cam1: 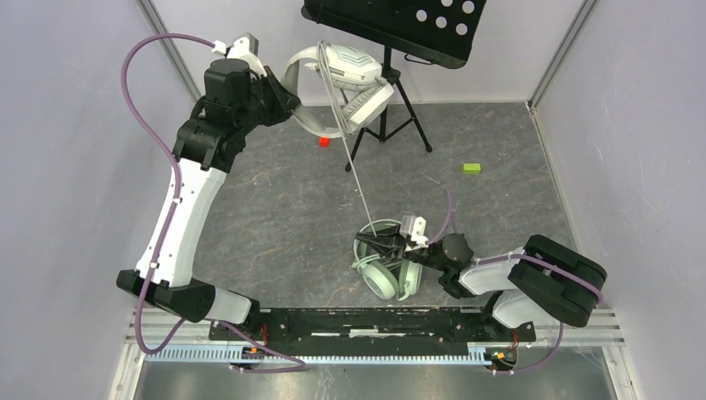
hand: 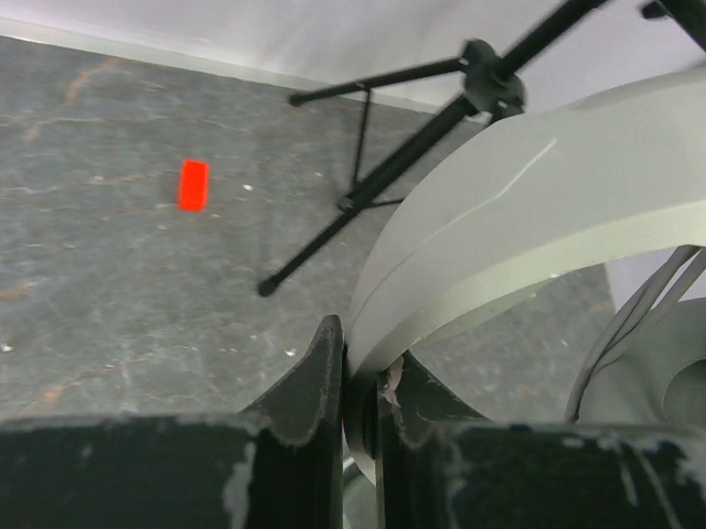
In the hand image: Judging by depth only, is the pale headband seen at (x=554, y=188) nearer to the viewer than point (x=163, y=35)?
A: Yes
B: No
A: Yes
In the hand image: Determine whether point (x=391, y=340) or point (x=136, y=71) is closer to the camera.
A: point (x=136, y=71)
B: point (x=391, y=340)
B: point (x=391, y=340)
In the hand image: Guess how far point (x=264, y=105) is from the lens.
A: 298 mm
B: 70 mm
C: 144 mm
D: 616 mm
D: 616 mm
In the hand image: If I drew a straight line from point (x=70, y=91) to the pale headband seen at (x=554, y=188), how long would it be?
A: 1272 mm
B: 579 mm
B: 579 mm
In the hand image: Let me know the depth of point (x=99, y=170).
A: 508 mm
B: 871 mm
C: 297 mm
A: 508 mm
